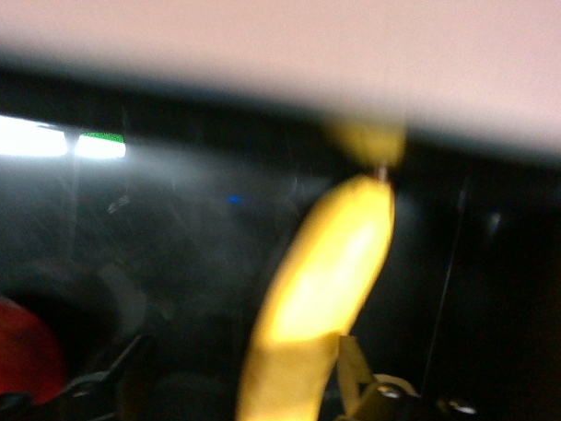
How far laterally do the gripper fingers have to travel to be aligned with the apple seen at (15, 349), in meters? Left by 0.089 meters
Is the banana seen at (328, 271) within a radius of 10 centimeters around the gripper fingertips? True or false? True
